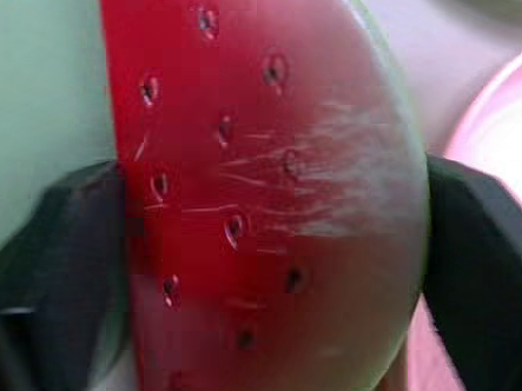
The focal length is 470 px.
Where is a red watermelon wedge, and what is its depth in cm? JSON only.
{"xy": [270, 151], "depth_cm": 8.2}
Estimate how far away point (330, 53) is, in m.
0.08
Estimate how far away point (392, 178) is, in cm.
7.3
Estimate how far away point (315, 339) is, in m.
0.08
